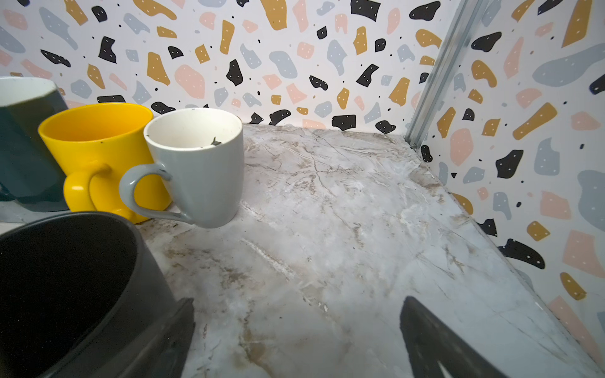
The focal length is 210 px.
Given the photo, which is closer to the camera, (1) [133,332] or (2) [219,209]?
(1) [133,332]

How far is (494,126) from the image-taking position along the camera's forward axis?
33.4 centimetres

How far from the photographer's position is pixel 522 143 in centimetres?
29.6

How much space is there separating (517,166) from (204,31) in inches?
21.37

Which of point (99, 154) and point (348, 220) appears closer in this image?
point (99, 154)

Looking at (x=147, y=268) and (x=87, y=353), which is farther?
(x=147, y=268)

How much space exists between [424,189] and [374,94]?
0.234 metres

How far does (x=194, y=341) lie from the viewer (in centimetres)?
15.9

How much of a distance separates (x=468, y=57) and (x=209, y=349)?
550 millimetres

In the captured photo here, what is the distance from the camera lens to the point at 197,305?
0.584 feet

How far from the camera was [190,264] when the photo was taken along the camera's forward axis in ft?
0.671

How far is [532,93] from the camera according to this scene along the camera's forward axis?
0.945 ft

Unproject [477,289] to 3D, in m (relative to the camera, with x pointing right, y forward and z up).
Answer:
(0.181, 0.213, -0.096)

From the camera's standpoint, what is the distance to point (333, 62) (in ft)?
1.384

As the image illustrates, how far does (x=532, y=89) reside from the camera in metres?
0.287

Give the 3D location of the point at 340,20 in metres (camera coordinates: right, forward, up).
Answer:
(0.077, 0.384, 0.281)

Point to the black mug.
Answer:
(65, 277)

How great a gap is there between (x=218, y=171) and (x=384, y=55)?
15.99 inches
